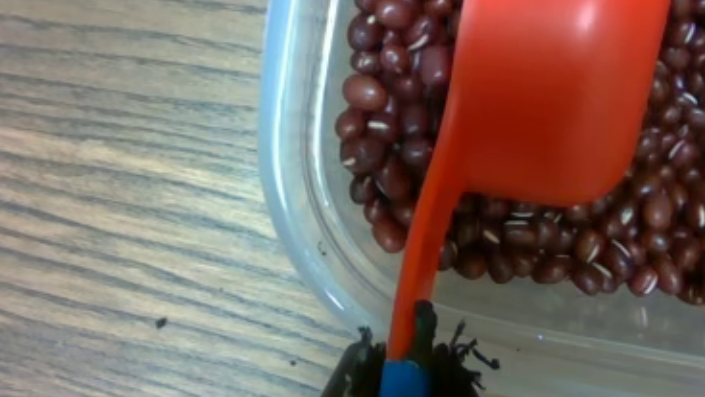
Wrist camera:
(1) the depth at point (546, 305)? (Unit: millimeters) No need to be exact.
Solution: 167
(2) From the camera, how far is the red scoop at (567, 39)? (Unit: millimeters) No need to be exact.
Solution: 84
(3) When you look at this picture and think about how far things are from the camera, which would you say is nearer, point (638, 315) or point (292, 8)?
Solution: point (292, 8)
